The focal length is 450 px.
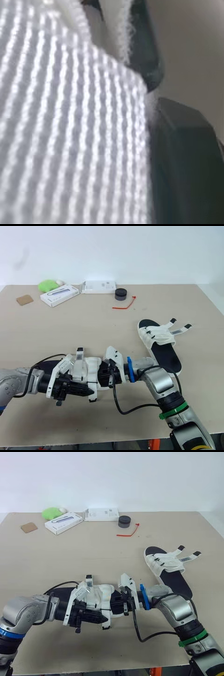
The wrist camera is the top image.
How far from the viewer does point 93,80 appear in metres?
0.061

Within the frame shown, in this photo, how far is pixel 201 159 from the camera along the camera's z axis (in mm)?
68

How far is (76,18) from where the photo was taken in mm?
63

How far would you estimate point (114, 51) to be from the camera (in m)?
0.069

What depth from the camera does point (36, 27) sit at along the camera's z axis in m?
0.060

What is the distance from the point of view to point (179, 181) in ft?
0.210

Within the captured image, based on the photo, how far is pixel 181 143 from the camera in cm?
7.0
